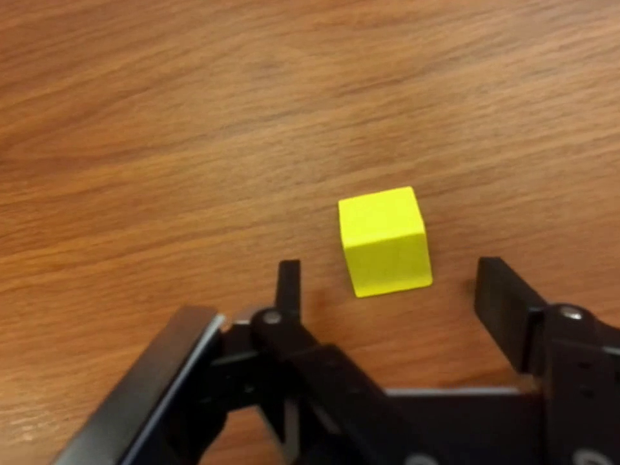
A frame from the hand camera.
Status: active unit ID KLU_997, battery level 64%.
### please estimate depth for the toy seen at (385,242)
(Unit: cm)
16.4 centimetres

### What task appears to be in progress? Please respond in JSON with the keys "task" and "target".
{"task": "positioning the gripper around an object, possibly to grasp it", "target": "yellow cube"}

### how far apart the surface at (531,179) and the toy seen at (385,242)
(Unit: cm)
6.4 centimetres

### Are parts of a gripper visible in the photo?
Yes, dark parts of a gripper are visible along the lower portion of the photo.

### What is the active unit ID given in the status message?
The active unit ID given in the status message is KLU_997.

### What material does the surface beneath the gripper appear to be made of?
The surface appears to be made of wood or a wood-grain laminate.

